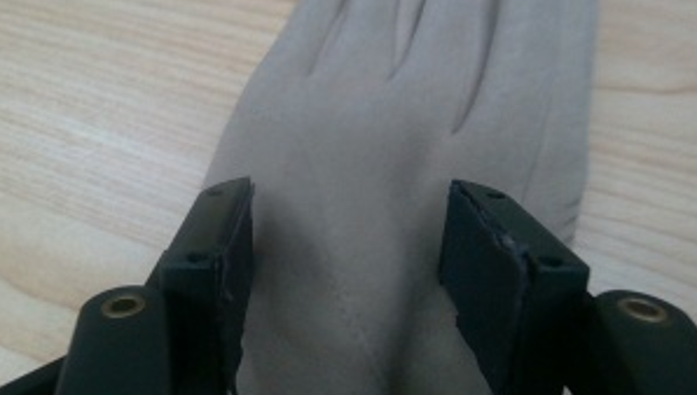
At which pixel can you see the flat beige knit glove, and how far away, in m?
(412, 115), 0.129 m

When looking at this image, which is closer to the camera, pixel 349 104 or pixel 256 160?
pixel 256 160

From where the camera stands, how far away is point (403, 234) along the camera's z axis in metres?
0.100

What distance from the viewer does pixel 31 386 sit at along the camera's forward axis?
58 mm

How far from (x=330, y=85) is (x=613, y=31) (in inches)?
3.42

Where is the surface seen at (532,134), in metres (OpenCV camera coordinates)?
(0.046, -0.016, 0.134)

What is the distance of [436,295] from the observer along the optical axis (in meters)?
0.097

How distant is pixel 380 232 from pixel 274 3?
0.089 meters

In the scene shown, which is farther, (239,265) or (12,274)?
(12,274)

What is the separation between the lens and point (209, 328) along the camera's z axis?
6.9 centimetres

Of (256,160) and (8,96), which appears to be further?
(8,96)

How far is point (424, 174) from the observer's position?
0.361 ft

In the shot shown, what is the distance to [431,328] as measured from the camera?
0.103m

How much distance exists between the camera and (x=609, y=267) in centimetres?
12.2

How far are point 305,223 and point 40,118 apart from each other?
0.083 metres

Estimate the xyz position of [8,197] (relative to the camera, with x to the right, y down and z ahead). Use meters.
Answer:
(-0.084, 0.000, 0.117)

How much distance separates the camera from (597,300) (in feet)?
0.233

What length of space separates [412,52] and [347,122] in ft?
0.128
